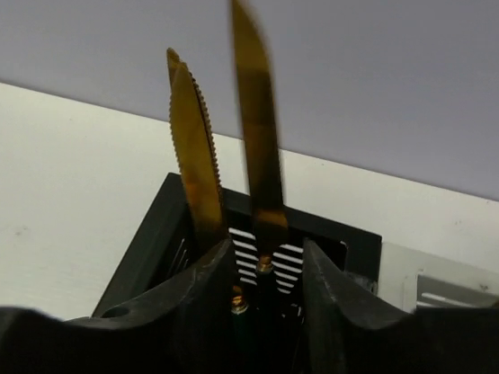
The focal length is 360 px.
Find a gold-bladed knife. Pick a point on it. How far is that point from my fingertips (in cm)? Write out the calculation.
Where the fingertips would meet: at (267, 248), depth ≈ 14.9 cm
Gold-bladed knife: at (191, 132), depth ≈ 13.3 cm
Forward = object depth − fingertip depth = 13.3 − 14.9 = -1.6 cm
Right of the fingertips ≈ -2.8 cm
Down from the fingertips ≈ -4.6 cm
Distance = √(forward² + right² + down²) = √((-1.6)² + (-2.8)² + (-4.6)²) = 5.6 cm
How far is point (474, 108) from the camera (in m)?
0.275
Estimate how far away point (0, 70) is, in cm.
33.7
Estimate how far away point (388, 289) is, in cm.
15.3
